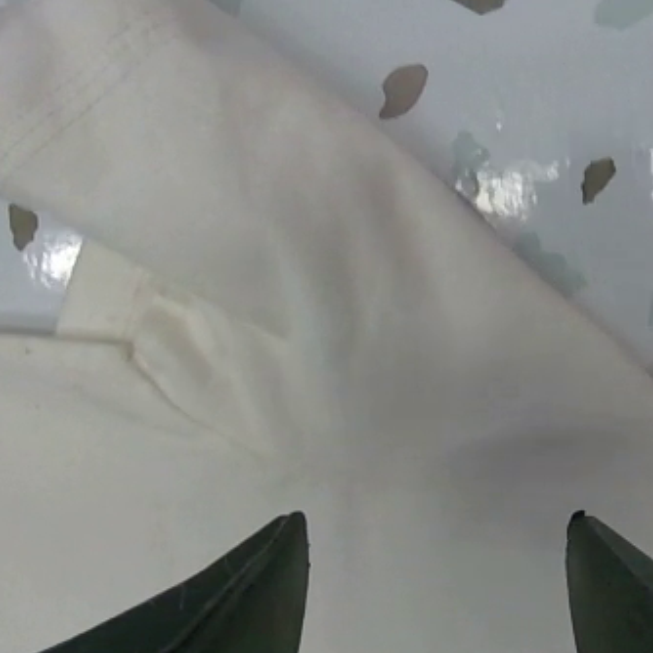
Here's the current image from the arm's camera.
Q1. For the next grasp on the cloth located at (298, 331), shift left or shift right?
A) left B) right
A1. A

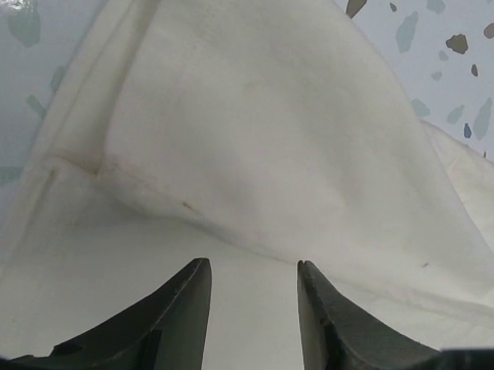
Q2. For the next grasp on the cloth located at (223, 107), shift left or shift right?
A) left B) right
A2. A

